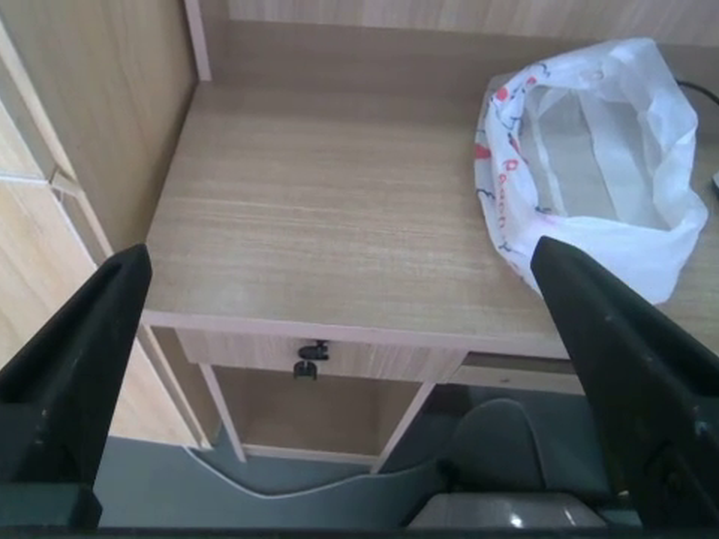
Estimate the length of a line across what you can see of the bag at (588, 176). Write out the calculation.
Actual span ~ 22.9 cm
Edge pixels: (475, 188), (694, 166)
Span in the image = sqrt((694 - 475)**2 + (188 - 166)**2) = 220 px
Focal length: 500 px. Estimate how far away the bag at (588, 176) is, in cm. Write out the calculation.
Depth = focal length * actual span / span in the image = 500 * 22.9 / 220 = 52.0 cm
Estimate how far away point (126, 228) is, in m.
0.48
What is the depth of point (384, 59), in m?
0.65
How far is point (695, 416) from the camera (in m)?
0.08
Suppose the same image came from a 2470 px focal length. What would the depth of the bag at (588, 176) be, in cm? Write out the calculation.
Depth = focal length * actual span / span in the image = 2470 * 22.9 / 220 = 257.1 cm
